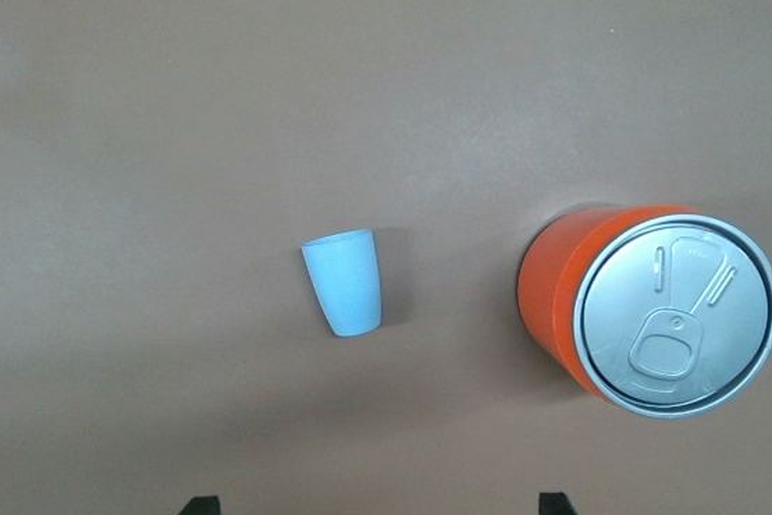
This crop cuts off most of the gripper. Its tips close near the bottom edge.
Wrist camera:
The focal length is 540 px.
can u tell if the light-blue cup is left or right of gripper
left

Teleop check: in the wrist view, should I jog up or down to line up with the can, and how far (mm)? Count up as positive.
32

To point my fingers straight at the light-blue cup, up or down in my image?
up

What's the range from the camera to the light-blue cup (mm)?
562

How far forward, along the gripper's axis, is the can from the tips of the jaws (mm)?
263

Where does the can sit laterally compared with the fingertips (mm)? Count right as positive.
200

